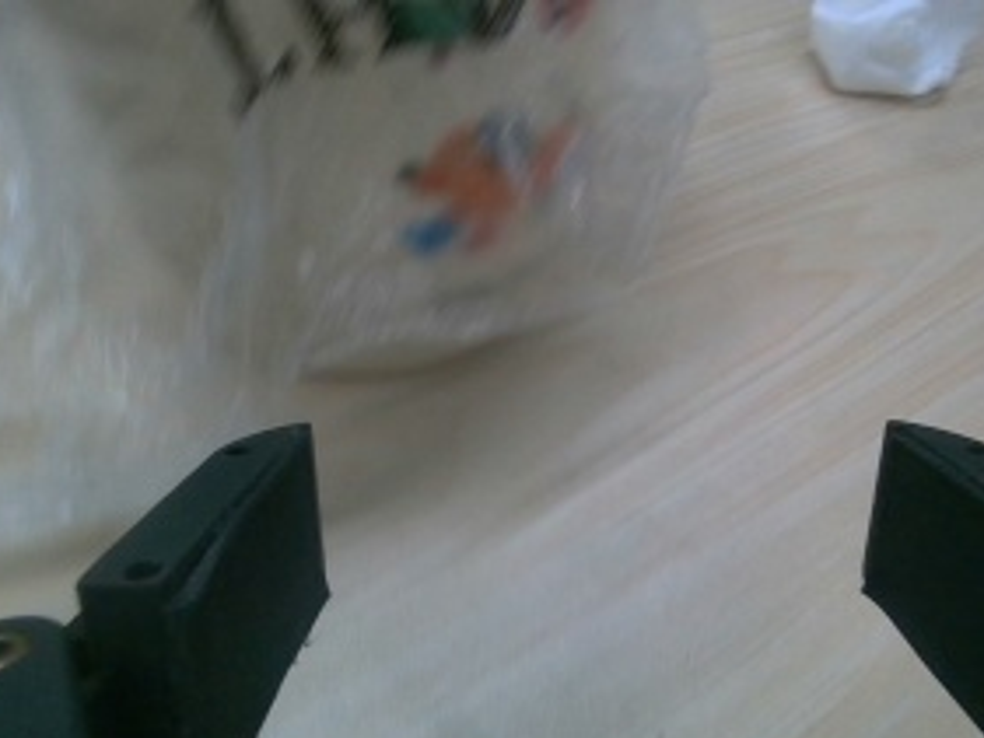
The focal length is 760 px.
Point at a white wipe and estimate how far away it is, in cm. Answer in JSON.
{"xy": [891, 43], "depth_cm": 28.8}
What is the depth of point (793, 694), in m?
0.16
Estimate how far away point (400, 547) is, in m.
0.18
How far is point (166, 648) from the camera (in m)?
0.06
